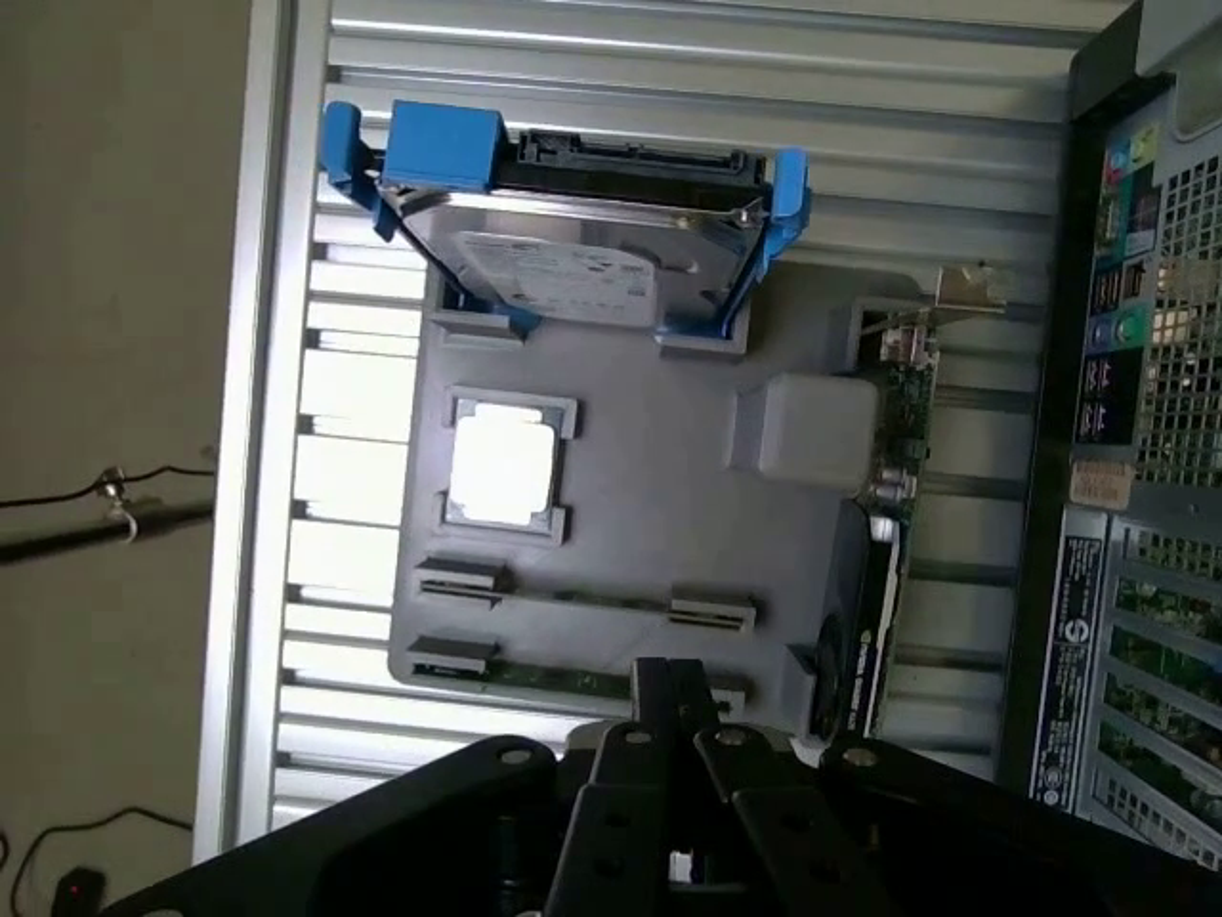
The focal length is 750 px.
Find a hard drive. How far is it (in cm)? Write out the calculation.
Position in the image: (562, 228)
Edge pixels: (363, 205), (774, 257)
Span in pixels = √((774 - 363)² + (257 - 205)²) = 414 px
Real span ≈ 11.2 cm
Depth = focal length × real span / span in pixels = 750 × 11.2 / 414 = 20.3 cm
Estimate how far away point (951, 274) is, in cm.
21.0
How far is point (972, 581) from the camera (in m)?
0.338
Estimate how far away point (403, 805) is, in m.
0.090
